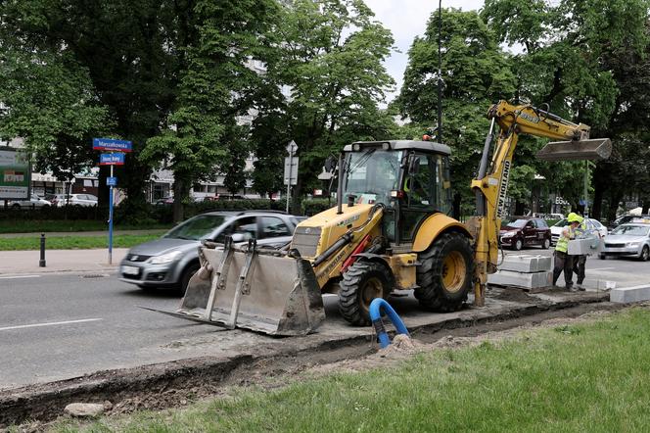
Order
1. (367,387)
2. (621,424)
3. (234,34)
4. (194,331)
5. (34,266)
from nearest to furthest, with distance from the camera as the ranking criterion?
(621,424), (367,387), (194,331), (34,266), (234,34)

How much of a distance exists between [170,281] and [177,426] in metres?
7.13

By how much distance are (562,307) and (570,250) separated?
7.38 feet

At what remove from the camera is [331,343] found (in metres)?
7.61

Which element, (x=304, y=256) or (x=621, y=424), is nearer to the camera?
(x=621, y=424)

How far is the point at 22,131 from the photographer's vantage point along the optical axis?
24203 millimetres

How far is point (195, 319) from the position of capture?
8.59 m

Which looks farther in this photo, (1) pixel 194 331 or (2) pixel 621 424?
(1) pixel 194 331

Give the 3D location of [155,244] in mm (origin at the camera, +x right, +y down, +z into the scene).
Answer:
(-3402, 559, 11812)

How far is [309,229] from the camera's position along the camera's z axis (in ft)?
29.8

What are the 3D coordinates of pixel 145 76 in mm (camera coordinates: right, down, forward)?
(-8834, -6860, 29000)

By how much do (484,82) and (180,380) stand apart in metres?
32.2

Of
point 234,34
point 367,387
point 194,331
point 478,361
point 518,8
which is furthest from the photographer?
point 518,8

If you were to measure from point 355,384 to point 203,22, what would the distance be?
25.7 meters

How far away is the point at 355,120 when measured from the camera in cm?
3020

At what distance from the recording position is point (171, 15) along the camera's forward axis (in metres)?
29.5

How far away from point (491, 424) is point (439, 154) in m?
6.56

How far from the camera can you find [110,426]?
4.51 meters

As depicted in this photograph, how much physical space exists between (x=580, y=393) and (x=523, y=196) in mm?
32221

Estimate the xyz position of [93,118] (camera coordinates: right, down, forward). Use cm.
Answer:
(-1026, -436, 2612)

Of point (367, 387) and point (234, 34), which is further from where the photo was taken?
point (234, 34)

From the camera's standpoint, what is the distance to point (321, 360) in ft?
23.0

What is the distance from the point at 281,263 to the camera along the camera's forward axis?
26.8ft
